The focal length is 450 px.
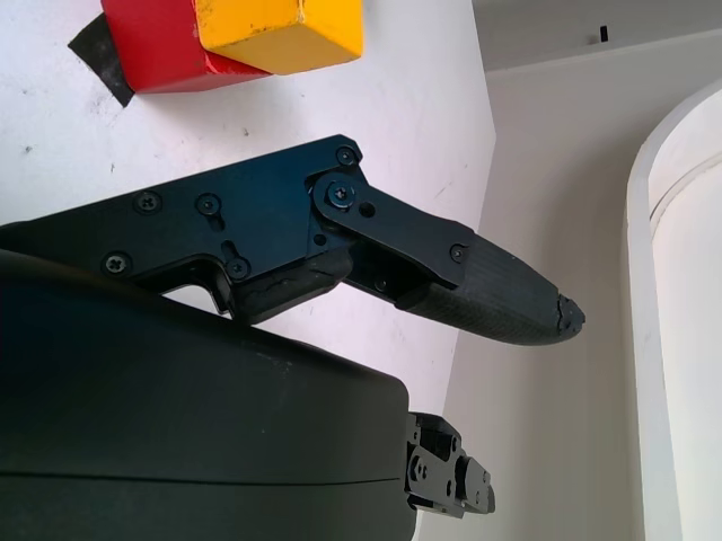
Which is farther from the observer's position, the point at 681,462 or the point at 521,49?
the point at 521,49

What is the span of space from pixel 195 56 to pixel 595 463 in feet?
2.692

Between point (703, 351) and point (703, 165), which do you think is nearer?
point (703, 351)

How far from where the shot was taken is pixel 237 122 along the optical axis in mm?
258

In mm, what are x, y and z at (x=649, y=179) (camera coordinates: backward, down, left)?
(-841, -176, -533)

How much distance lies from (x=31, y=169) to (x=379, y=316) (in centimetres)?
31.8

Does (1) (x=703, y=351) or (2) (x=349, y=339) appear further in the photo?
(1) (x=703, y=351)

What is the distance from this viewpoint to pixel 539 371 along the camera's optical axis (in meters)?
0.860

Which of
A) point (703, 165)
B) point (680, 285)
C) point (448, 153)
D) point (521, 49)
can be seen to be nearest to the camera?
point (448, 153)

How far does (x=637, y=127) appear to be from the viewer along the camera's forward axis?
1.226 metres

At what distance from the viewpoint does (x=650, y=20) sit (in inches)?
62.00

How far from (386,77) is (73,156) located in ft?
1.118

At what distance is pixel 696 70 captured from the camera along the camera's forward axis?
1.319m

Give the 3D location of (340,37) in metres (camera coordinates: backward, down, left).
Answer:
(-0.174, -0.093, 0.012)

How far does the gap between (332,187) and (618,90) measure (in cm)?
158.4

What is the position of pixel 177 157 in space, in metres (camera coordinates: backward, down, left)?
(-0.221, -0.057, 0.097)

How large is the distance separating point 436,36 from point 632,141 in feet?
2.832

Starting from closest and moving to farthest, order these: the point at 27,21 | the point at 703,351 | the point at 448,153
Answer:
the point at 27,21, the point at 448,153, the point at 703,351

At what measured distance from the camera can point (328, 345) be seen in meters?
0.357

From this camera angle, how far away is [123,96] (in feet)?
0.638

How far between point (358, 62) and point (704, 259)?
873 millimetres

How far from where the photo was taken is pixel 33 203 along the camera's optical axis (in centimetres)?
16.3

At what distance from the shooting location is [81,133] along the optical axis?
0.179 m
